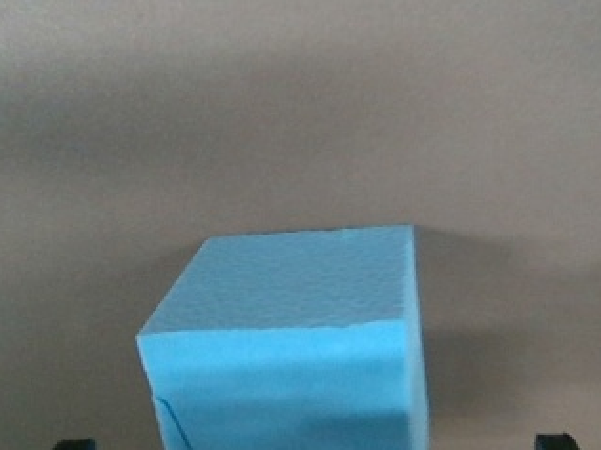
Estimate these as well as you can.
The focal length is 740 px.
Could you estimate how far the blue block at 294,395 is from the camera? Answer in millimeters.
149 mm

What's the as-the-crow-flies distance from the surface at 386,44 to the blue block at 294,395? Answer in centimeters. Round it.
9 cm

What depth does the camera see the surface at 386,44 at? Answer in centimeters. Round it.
19 cm

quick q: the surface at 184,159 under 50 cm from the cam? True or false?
true

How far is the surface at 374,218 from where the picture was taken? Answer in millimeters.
204 mm

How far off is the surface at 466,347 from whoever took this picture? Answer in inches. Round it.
8 in

